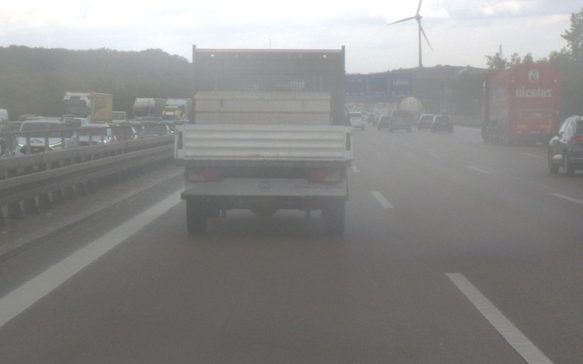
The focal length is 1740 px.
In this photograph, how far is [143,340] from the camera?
11.9 metres

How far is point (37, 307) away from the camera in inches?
534

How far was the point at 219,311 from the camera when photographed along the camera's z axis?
532 inches

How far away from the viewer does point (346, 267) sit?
685 inches

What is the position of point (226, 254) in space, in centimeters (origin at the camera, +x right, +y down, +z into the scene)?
(-71, 78, 1892)

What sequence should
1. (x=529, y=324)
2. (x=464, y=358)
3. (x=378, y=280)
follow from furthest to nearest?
(x=378, y=280) > (x=529, y=324) > (x=464, y=358)

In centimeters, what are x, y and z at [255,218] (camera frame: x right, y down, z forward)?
(-42, 41, 1979)

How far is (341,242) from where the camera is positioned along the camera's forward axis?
804 inches

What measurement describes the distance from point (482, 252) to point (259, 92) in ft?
12.0

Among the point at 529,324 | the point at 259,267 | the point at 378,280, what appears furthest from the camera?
the point at 259,267

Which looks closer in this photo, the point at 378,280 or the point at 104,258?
the point at 378,280

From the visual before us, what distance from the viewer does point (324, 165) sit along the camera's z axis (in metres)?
18.7

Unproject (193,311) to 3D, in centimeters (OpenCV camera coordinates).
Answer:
(-75, 99, 1335)

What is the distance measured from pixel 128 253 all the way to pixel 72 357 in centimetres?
806

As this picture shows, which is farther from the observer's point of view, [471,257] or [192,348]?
[471,257]

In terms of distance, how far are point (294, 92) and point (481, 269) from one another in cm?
489

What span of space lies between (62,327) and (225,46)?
31.0 ft

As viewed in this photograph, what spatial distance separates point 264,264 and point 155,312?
4.40 metres

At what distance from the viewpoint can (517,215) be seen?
87.1 ft

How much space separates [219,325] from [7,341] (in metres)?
1.64

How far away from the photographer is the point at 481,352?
11168mm

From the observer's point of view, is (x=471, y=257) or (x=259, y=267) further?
(x=471, y=257)

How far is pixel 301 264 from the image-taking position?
58.6 ft
